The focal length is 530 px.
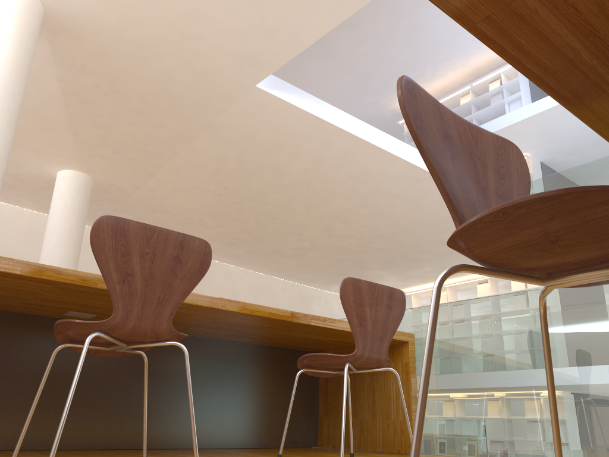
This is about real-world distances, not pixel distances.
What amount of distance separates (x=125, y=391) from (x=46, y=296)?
76cm

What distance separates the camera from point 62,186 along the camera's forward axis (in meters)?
6.45

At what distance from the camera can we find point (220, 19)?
4.24m

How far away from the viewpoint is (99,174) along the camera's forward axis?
6.64m

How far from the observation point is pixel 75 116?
17.9 feet

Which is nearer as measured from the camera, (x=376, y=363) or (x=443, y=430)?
(x=376, y=363)

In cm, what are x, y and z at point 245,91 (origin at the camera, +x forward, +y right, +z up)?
(512, -57, 132)

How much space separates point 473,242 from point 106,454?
196cm

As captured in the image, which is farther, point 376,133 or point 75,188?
point 75,188

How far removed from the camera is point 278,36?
4.43 metres

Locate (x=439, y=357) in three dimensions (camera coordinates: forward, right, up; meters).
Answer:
(2.80, 0.72, -0.68)

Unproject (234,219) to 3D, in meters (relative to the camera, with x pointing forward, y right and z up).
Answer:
(7.89, -1.05, 0.13)

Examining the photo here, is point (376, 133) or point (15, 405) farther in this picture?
point (376, 133)

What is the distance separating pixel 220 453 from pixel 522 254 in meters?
2.07

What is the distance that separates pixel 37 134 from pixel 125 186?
4.58 feet

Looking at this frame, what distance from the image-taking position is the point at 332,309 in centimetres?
1111

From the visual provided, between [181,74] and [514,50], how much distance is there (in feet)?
15.1

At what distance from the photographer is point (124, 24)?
14.0 feet

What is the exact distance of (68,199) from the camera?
21.0 feet

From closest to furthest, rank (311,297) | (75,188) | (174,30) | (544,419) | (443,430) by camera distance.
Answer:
(544,419) → (443,430) → (174,30) → (75,188) → (311,297)

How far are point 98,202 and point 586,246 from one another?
7489 millimetres

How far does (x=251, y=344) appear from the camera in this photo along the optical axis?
3036mm

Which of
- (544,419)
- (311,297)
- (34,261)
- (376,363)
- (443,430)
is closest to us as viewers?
(376,363)
